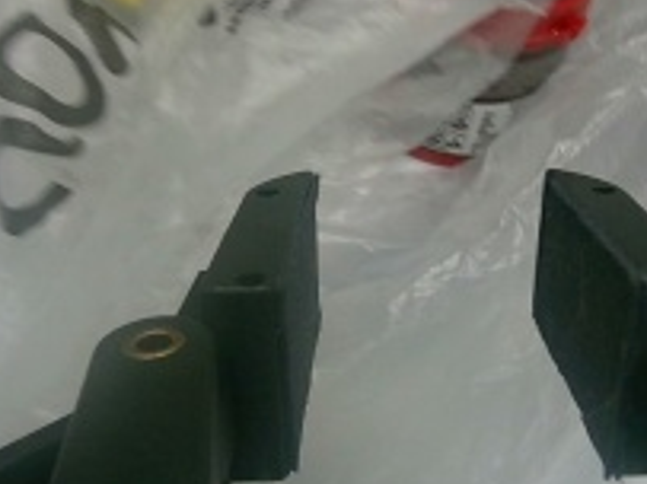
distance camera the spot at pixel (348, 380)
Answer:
19.8 cm
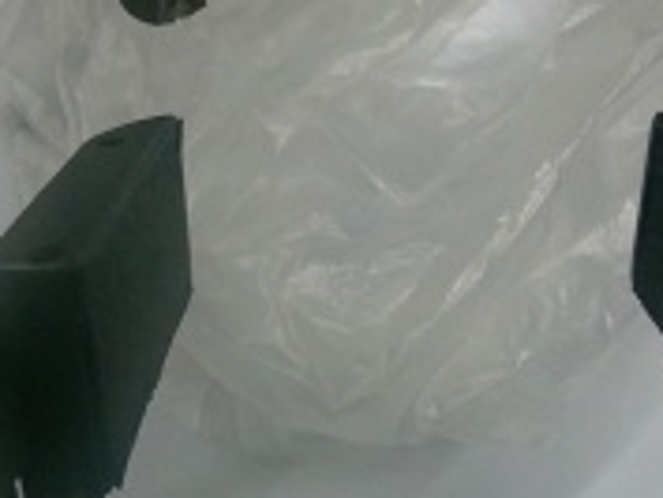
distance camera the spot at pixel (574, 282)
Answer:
17.3 cm
